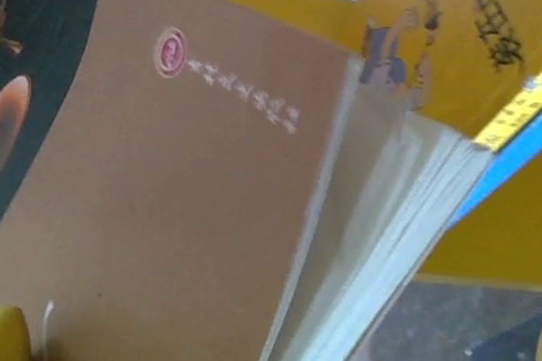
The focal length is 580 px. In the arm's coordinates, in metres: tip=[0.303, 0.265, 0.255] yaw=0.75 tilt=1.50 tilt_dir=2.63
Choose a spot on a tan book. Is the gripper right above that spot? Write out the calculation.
Tan book: pixel (51, 129)
Going straight down, the gripper lands at: (286, 336)
Error right in the picture ~ 0.007 m, ignoring height (the point only appears left of the landing spot because of the viewpoint)
Error up in the picture ~ 0.032 m
Picture right, in the arm's axes = (cos(yaw), sin(yaw)) = (cos(0.75), sin(0.75)) = (0.732, 0.682)
Picture up, in the arm's axes = (-sin(yaw), cos(yaw)) = (-0.682, 0.732)
Move = error right * picture right + error up * picture up = 0.007 * (0.732, 0.682) + 0.032 * (-0.682, 0.732) = (-0.017, 0.028) m
Goal = tip + move = (0.303, 0.265) + (-0.017, 0.028) = (0.286, 0.293) m
Distance to move = sqrt((-0.017)**2 + 0.028**2) = 0.033 m
Lined up (within 0.02 m)? 0.033 >= 0.02, so no
